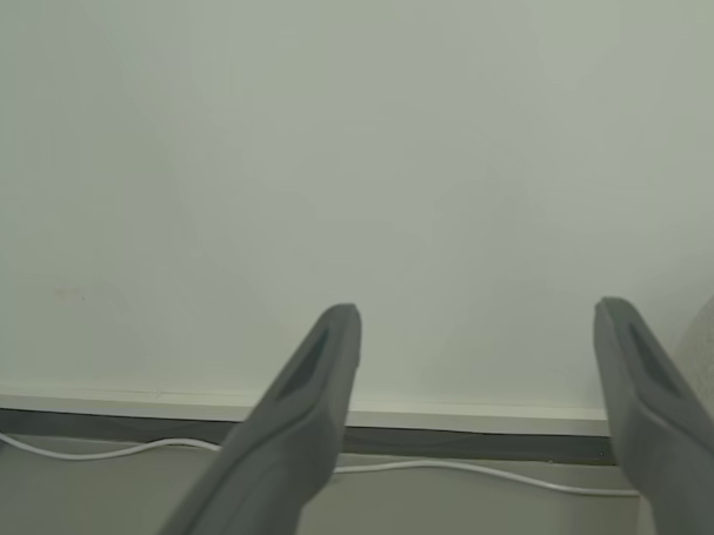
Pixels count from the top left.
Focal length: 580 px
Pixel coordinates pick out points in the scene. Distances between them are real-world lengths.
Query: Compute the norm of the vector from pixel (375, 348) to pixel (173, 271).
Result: Around 20.5 centimeters, point to point.
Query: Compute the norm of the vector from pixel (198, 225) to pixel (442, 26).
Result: Around 28.4 centimeters, point to point.
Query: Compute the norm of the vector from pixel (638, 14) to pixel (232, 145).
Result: Around 32.2 centimeters, point to point.
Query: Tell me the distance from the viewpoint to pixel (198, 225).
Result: Roughly 55.3 centimeters.
